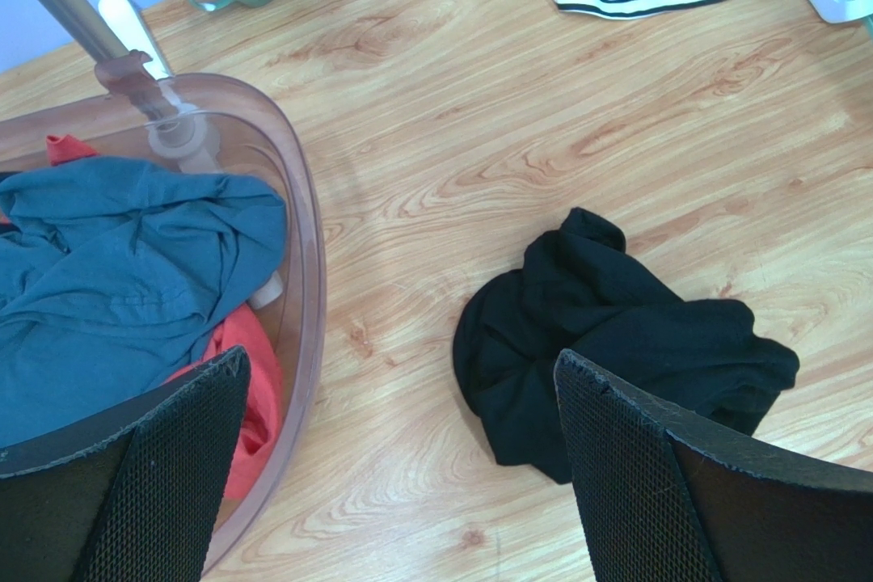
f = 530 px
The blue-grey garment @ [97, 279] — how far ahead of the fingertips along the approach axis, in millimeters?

178

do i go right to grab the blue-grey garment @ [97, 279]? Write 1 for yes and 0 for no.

0

